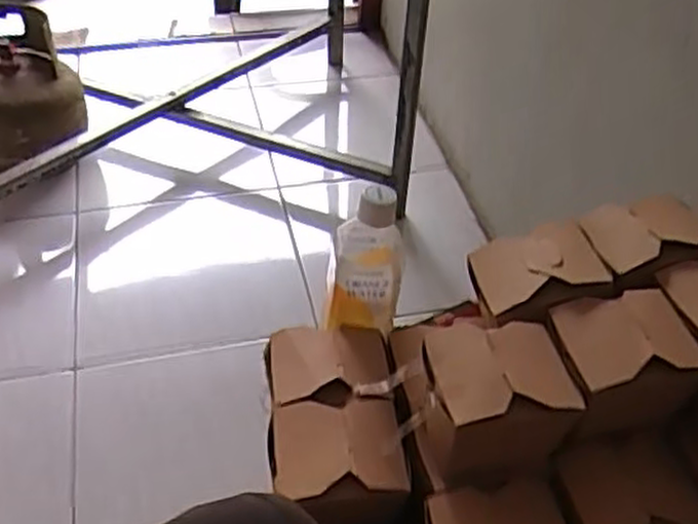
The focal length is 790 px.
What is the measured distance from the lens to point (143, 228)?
69.14 inches

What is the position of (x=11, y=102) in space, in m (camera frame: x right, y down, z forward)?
(-0.662, -0.314, 1.579)

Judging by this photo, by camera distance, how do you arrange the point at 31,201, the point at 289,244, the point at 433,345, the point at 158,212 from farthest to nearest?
1. the point at 289,244
2. the point at 158,212
3. the point at 31,201
4. the point at 433,345

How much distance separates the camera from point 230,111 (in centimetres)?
203.3

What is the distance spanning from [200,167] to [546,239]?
4.297ft

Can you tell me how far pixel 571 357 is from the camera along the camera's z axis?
0.586 meters

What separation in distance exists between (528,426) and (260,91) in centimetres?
159.3

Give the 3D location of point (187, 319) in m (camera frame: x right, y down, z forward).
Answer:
(-0.403, 0.142, 1.995)

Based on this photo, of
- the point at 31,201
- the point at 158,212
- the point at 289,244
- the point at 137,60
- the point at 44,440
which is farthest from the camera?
the point at 137,60

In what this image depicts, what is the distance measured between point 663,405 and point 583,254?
5.10 inches

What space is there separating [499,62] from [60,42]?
4.127 feet

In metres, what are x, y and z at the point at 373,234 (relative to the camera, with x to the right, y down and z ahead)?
(0.021, -0.024, 0.697)

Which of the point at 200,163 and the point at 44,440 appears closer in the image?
the point at 44,440

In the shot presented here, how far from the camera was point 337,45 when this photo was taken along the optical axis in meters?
1.887

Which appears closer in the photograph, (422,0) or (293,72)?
(422,0)

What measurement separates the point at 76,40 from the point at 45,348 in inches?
45.18

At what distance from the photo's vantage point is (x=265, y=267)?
1996 millimetres

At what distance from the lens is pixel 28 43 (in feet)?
5.321

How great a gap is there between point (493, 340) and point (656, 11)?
0.954 meters

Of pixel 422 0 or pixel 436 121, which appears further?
pixel 436 121

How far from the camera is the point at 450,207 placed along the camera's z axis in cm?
165.1

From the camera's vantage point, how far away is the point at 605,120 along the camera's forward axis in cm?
148.7

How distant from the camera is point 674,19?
1302 millimetres
